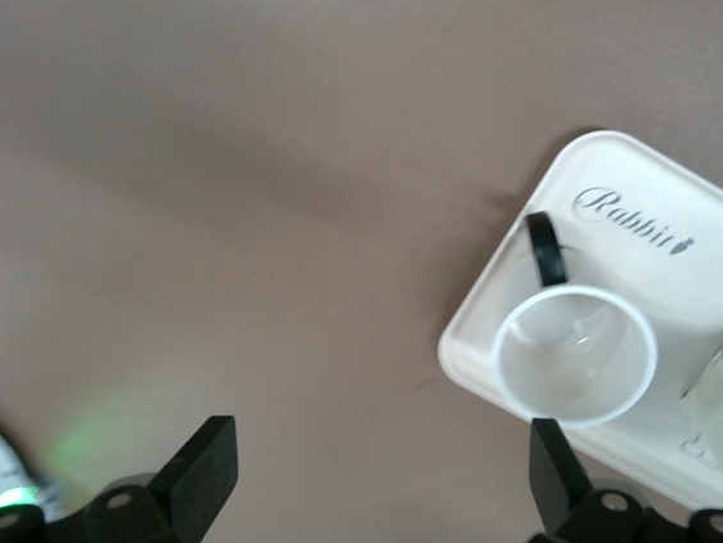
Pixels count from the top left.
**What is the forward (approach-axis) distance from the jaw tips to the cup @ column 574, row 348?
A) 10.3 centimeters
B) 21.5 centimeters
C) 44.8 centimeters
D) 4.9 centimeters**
B

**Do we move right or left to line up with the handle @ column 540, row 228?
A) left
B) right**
B

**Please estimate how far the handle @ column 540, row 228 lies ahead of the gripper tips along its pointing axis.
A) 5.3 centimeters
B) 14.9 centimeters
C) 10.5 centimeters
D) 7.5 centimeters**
B

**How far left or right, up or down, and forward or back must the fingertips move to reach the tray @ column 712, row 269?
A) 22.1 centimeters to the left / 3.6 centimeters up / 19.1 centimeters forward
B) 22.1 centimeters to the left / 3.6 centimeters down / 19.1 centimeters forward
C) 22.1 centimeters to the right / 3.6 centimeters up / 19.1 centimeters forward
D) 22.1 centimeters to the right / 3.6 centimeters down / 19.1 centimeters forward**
C

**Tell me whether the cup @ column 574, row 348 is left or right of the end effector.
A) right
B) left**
A

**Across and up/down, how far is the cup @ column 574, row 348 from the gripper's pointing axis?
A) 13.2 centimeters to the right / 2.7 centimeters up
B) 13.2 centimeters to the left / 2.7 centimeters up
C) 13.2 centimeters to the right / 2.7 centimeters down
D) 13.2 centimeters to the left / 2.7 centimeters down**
C

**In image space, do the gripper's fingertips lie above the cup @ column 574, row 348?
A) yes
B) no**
B

